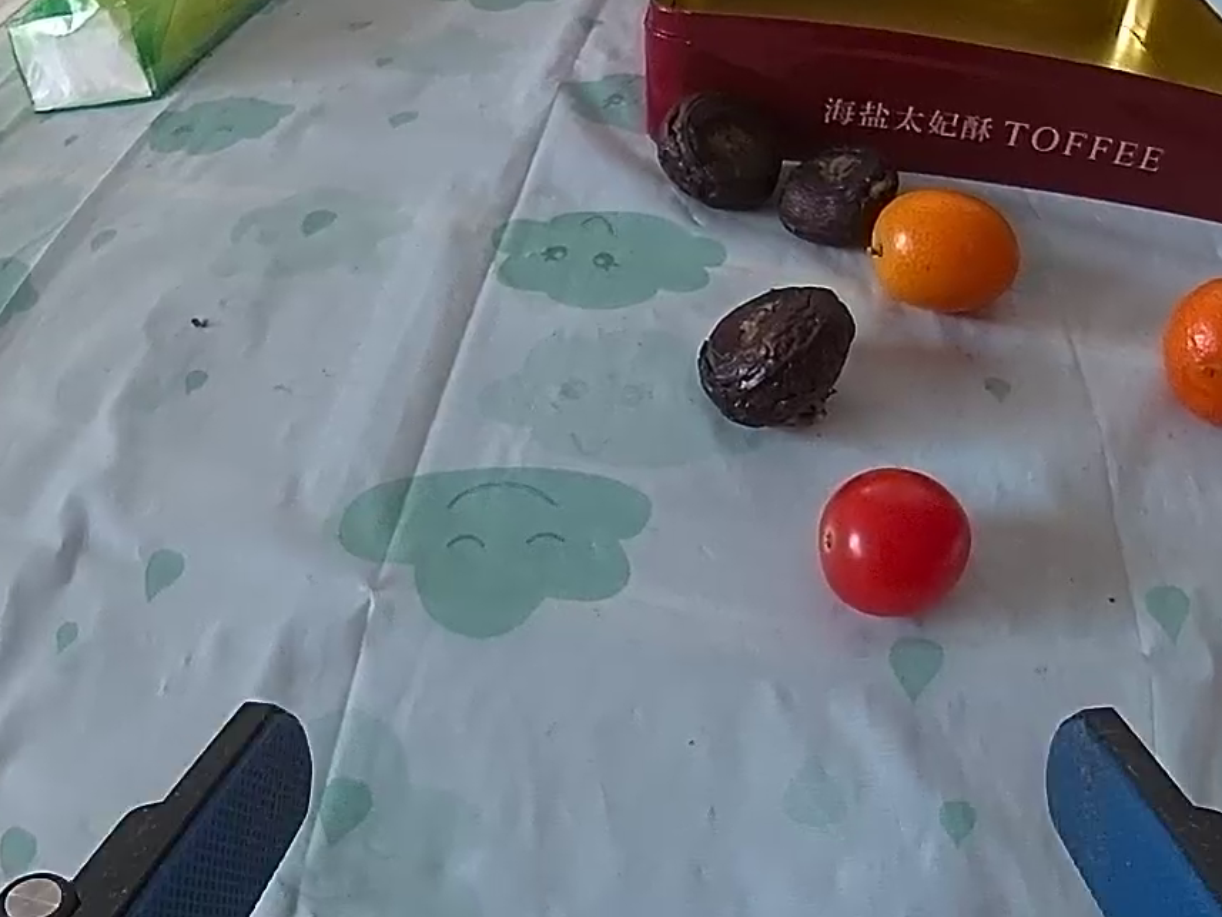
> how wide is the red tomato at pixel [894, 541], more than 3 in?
no
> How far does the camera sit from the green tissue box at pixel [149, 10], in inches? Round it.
~12 in
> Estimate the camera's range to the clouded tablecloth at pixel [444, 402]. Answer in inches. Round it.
~9 in
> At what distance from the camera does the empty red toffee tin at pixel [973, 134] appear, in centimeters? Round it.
~27 cm
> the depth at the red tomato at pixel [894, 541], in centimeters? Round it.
~17 cm
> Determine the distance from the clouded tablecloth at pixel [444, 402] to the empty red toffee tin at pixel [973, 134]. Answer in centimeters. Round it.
~19 cm
